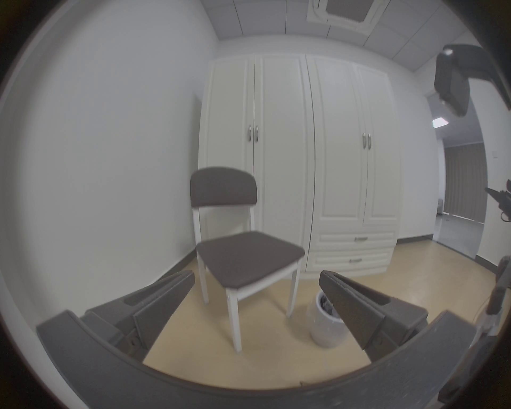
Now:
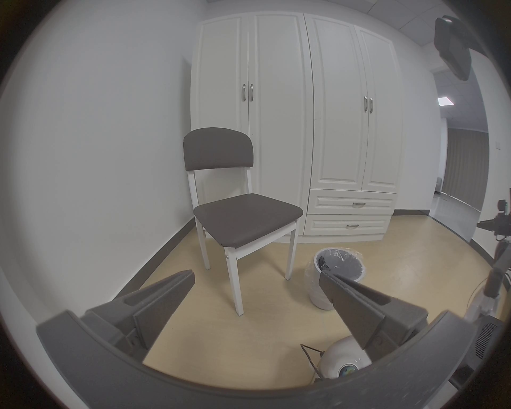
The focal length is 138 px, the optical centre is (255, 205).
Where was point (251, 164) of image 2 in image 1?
[254, 202]
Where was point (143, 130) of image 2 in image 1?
[153, 162]
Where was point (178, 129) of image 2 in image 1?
[185, 163]
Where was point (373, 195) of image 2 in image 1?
[375, 228]
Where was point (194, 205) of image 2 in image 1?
[197, 241]
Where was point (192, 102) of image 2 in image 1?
[201, 139]
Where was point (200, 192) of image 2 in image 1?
[203, 227]
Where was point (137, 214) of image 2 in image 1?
[140, 242]
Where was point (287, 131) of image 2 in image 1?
[289, 171]
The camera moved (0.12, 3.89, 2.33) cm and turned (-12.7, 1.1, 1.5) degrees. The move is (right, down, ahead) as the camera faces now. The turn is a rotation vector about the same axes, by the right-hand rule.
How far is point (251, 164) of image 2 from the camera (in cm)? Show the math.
Same point in image 1: (254, 202)
Lens distortion: small
Without the rotation = (254, 202) rotated by (12.7, -1.1, -1.5) degrees = (251, 171)
Disparity in y = 171 - 164 = 7 px, too small to triangulate
Depth ~ 78.6 cm
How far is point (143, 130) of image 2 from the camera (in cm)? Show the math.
Same point in image 1: (153, 162)
Lens distortion: too large to triangulate
Depth ~ 63.5 cm
